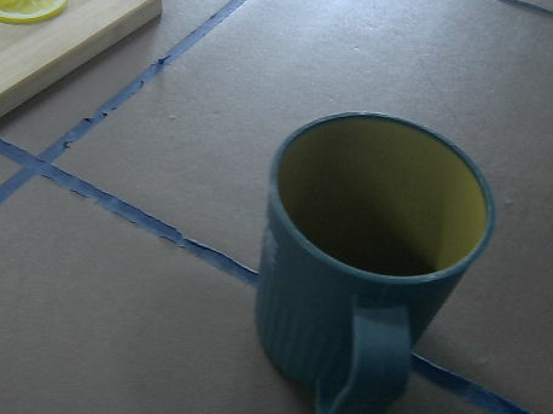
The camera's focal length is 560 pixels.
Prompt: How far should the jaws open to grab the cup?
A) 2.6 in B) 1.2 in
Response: A

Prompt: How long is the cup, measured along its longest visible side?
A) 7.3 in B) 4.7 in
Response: B

